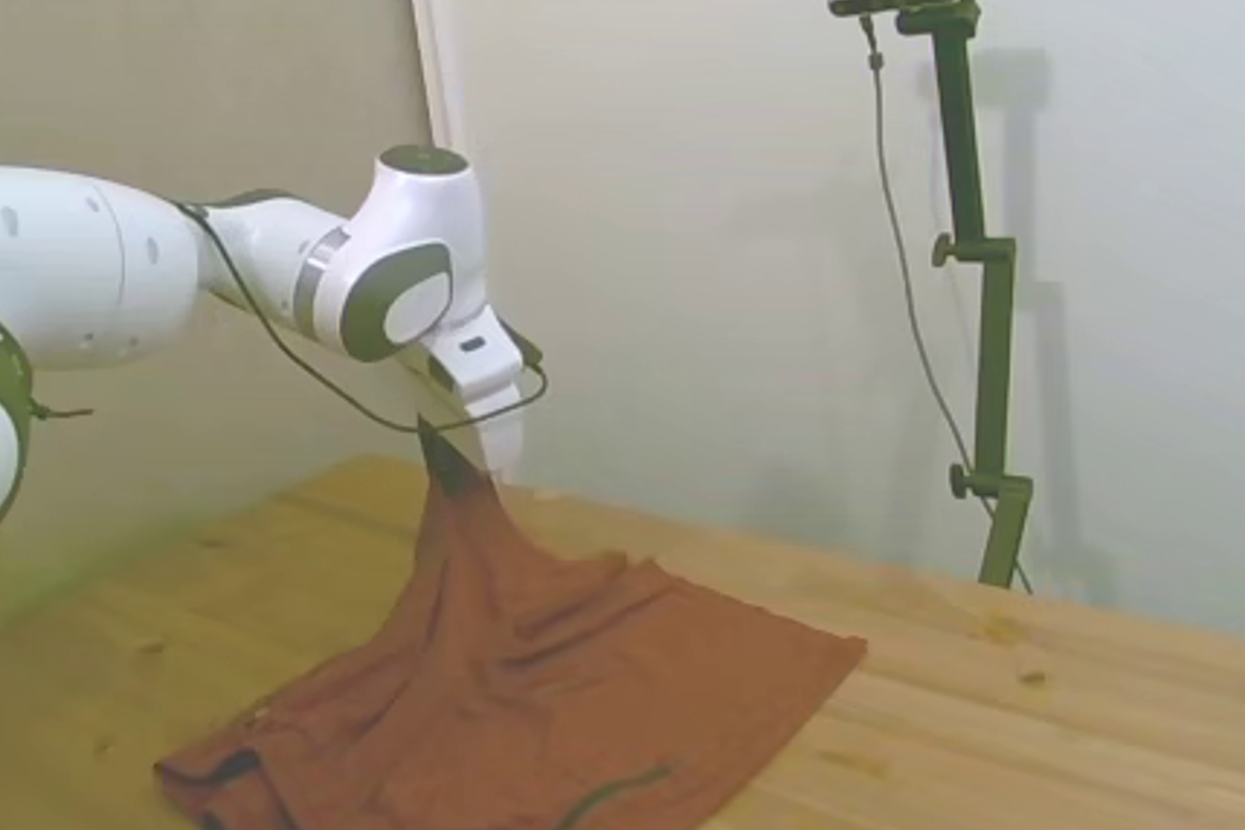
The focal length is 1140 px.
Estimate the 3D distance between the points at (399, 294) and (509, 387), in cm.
15.5
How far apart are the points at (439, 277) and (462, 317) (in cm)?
8.2
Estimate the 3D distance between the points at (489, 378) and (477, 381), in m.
0.010
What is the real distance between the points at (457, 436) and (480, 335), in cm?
9.5
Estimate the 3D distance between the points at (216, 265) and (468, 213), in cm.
19.0
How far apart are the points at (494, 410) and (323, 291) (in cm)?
18.3
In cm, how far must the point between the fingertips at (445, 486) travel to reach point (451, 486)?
1.1
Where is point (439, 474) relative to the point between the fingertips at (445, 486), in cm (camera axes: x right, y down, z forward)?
-0.3, -1.4, -2.7
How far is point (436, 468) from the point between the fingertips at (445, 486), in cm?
3.3
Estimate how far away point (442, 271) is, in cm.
83.7
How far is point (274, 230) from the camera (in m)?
0.840
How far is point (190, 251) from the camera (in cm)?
63.6
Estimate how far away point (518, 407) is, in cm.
92.4
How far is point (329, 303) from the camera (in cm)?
80.4
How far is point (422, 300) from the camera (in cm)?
83.1
